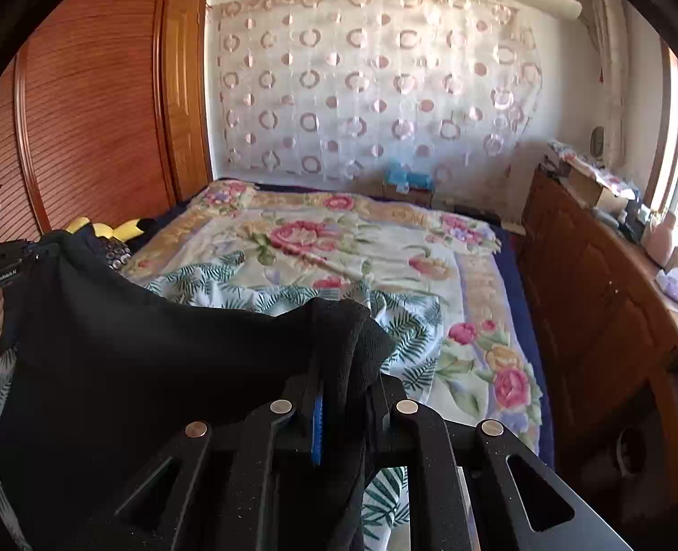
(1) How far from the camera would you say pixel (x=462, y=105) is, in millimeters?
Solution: 1470
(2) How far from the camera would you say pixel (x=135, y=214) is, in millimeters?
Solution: 955
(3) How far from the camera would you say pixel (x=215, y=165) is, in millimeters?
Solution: 2077
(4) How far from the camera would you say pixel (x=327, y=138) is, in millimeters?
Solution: 1833
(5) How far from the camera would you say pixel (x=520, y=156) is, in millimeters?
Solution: 1543
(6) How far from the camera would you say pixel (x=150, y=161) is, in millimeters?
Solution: 972
